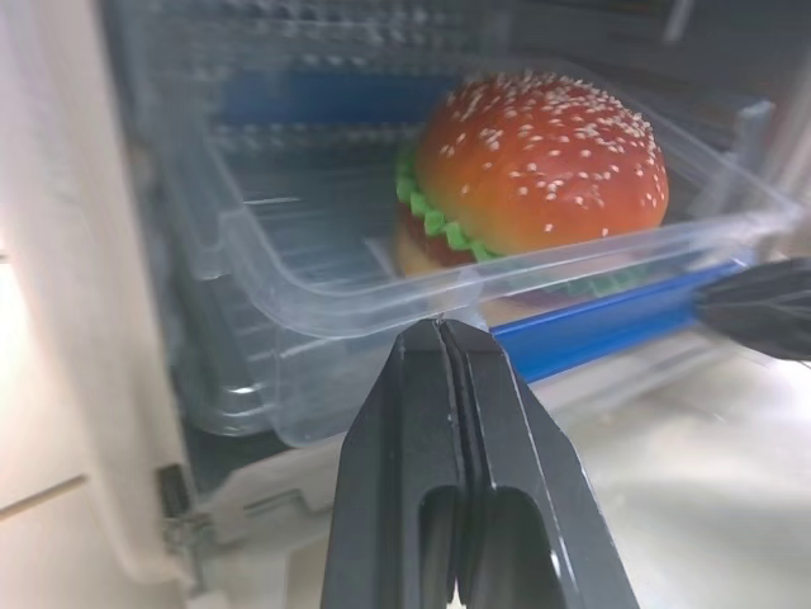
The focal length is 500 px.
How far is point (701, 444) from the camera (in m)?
0.21
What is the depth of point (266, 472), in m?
0.13
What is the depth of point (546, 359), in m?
0.14
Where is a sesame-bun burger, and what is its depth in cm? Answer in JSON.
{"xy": [530, 161], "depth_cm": 16.2}
